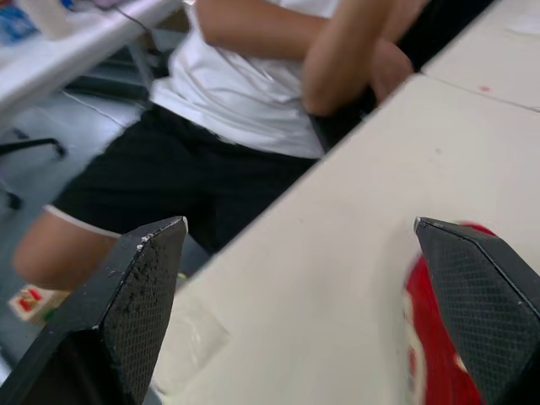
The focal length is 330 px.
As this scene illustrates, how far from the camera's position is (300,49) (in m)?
0.516

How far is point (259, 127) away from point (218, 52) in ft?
0.503

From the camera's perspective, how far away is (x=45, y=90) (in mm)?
646

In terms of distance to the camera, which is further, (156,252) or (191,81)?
(191,81)

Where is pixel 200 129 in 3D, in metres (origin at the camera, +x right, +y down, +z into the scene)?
(-0.134, -0.133, 0.636)

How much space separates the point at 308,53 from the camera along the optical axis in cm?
50.4

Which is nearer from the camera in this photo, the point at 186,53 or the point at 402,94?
the point at 402,94

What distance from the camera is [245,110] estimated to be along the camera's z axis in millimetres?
605

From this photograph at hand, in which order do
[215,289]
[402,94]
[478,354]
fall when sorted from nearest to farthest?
[478,354], [215,289], [402,94]

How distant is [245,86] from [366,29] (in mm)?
239

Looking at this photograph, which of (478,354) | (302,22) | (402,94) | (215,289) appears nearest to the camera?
(478,354)

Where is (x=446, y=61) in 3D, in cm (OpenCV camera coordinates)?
(19.7, -15.4, 37.1)

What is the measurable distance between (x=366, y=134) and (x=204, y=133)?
1.272 feet

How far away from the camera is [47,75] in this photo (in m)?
0.641

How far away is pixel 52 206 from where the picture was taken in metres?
0.576

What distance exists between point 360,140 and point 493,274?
0.852 ft

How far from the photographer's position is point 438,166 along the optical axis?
0.914 ft

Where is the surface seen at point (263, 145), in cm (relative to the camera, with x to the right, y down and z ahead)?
(-1.4, -10.1, 62.3)

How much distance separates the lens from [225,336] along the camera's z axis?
22.1 cm

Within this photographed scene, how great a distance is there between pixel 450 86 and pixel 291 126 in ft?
1.004

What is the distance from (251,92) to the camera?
591 millimetres

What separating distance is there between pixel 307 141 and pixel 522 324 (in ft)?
1.896

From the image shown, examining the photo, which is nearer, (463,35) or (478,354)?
(478,354)
